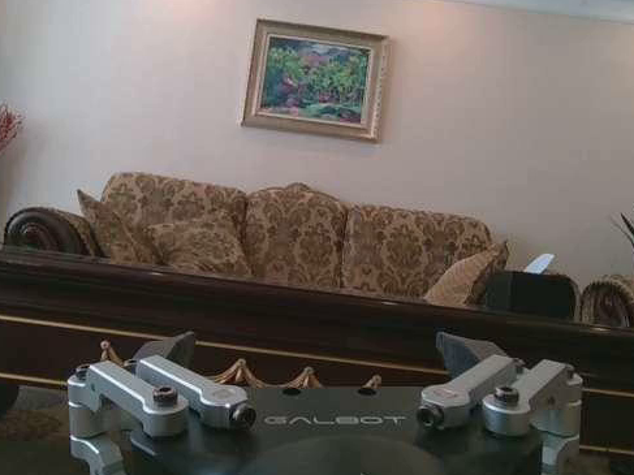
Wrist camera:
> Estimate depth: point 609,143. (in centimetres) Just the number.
303.2
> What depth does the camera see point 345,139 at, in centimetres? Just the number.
294.2
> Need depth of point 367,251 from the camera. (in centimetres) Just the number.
256.0
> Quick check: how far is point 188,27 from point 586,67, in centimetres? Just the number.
237.3
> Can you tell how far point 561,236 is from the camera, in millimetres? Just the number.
2968
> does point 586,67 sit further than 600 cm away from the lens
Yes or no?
no
